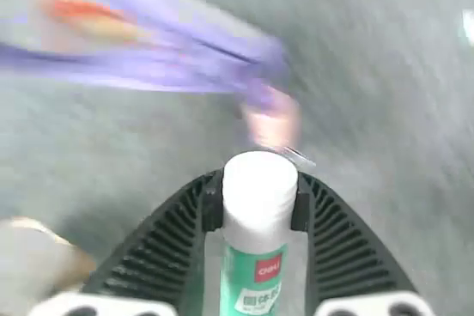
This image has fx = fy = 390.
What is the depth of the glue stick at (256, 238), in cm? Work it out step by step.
True span ≈ 2.0 cm
Opposite edges: (224, 237), (287, 239)
Apparent span = √((287 − 224)² + (239 − 237)²) = 63 px
Distance = focal length × true span ÷ apparent span = 390 × 2.0 ÷ 63 = 12.4 cm
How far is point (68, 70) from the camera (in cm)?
32.5
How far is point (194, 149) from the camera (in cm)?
30.7
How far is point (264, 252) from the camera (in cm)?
12.2
